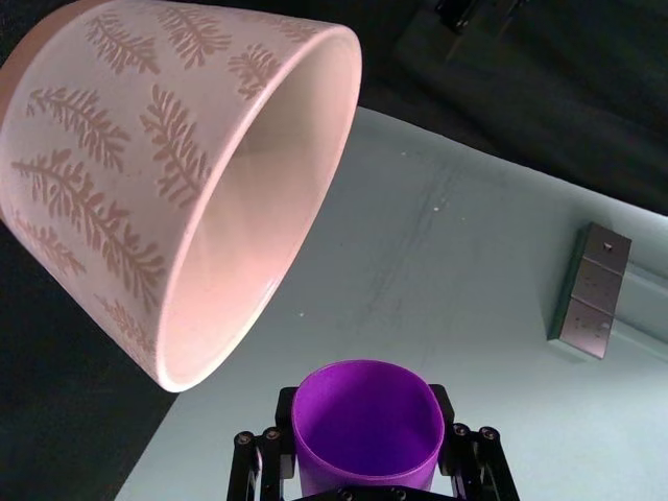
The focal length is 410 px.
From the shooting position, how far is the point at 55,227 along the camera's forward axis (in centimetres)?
10.6

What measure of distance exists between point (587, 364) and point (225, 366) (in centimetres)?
65.7

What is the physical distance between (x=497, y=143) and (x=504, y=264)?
237mm

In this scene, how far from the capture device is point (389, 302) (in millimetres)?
764

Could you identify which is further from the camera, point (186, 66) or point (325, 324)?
point (325, 324)

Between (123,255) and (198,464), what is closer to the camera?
(123,255)

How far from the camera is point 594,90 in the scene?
0.74m

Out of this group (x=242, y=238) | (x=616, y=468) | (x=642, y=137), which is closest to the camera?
(x=242, y=238)

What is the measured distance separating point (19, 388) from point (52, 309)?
44 millimetres

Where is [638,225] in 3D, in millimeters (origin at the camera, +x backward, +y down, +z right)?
(-852, -53, 638)

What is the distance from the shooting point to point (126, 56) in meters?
0.10

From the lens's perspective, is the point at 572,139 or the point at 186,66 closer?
the point at 186,66

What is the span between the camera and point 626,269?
2.684ft

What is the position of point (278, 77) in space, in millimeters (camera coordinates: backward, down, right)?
(-91, -39, -12)

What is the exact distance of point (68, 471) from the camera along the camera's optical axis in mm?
264

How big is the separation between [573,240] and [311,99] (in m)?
0.83

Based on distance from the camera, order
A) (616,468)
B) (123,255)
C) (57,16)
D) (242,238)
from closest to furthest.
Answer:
1. (123,255)
2. (57,16)
3. (242,238)
4. (616,468)

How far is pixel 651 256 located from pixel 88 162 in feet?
3.36

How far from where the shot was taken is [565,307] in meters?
0.77

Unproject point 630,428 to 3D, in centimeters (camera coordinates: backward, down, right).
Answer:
(-72.6, 31.6, 53.0)

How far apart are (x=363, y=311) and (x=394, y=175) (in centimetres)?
29.4

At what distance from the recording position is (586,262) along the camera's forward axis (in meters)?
0.79

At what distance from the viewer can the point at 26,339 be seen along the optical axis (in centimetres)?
17.6
